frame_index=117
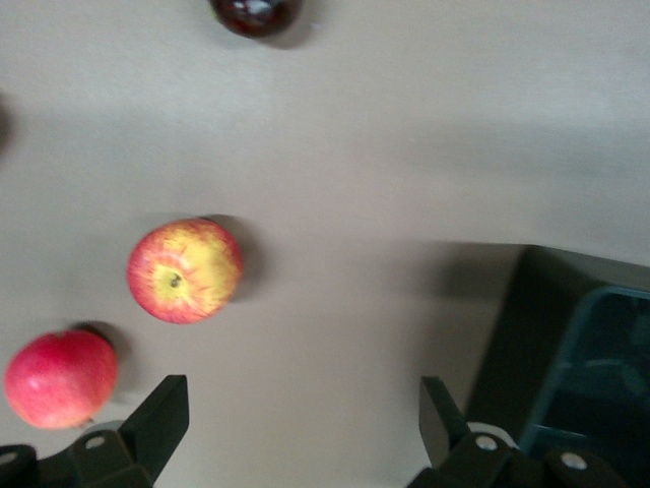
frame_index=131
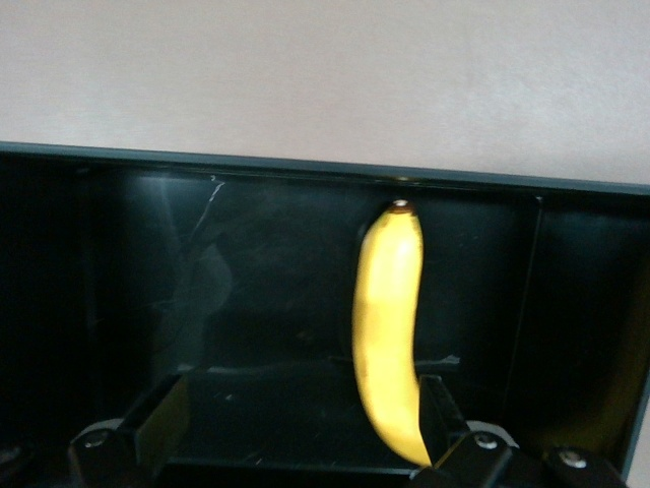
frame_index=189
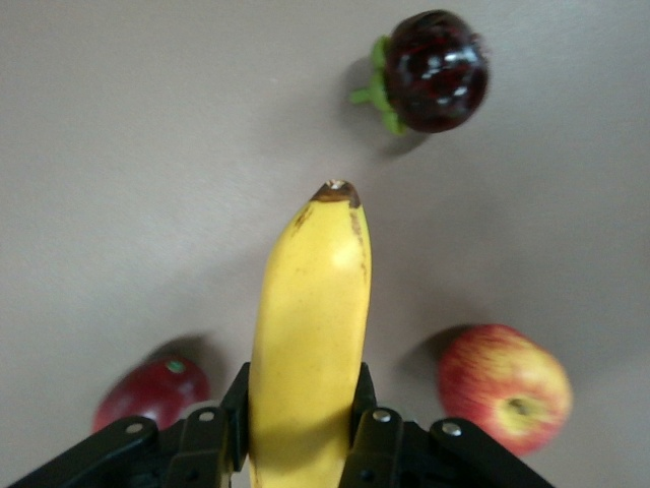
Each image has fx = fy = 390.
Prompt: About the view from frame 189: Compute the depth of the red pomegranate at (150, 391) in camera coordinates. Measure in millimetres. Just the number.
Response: 228

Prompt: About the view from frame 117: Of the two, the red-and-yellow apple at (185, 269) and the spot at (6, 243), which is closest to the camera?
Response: red-and-yellow apple at (185, 269)

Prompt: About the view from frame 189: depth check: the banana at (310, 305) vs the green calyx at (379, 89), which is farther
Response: green calyx

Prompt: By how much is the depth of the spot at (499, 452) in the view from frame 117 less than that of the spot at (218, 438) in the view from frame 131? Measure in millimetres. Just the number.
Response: 191

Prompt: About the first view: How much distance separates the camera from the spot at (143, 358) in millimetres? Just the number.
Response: 359

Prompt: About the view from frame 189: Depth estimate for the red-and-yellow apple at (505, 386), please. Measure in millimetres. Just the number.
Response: 219

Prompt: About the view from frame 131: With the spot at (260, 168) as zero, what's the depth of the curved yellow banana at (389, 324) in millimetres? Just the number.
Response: 72

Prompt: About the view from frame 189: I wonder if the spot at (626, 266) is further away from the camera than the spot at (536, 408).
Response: yes

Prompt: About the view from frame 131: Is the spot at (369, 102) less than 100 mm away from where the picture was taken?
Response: no

